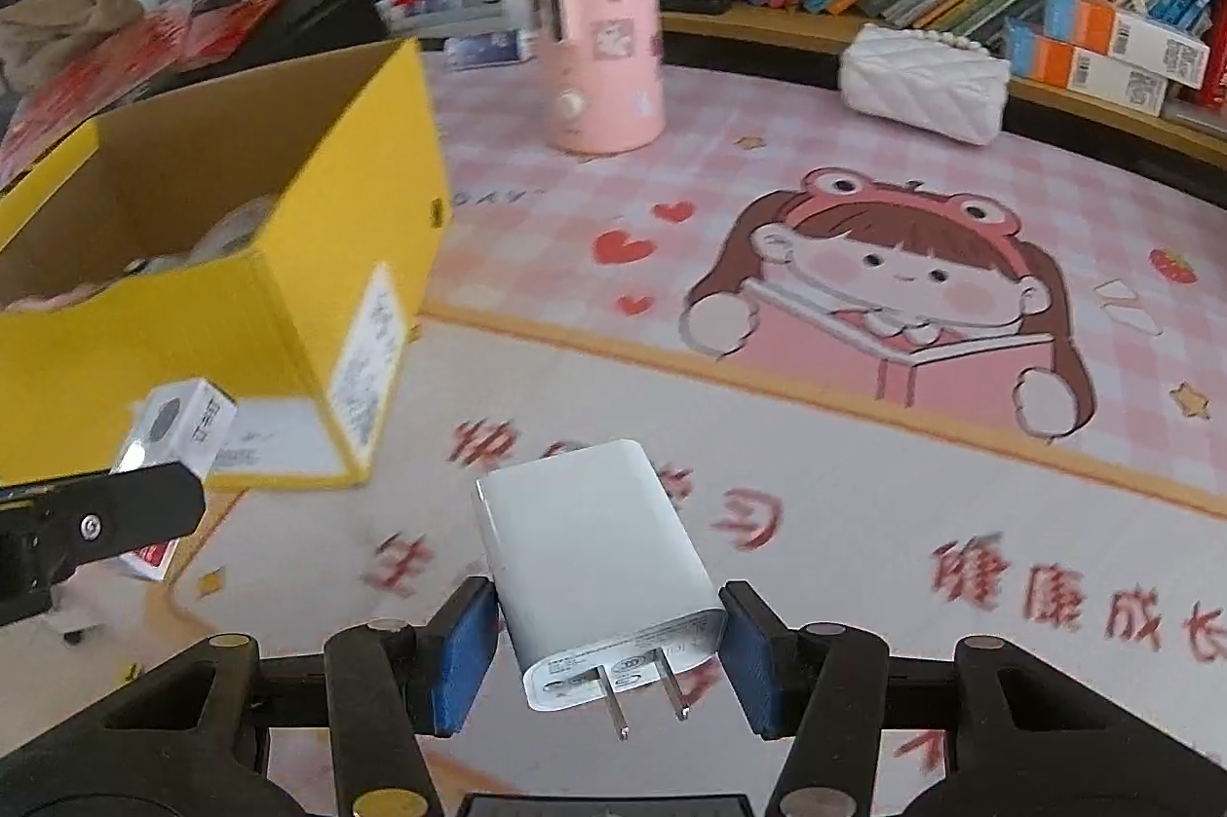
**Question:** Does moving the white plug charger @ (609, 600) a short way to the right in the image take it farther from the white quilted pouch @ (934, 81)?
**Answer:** no

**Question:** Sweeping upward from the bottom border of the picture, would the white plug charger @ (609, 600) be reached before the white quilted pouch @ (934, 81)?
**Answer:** yes

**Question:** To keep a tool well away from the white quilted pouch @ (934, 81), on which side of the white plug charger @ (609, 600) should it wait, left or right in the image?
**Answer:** left

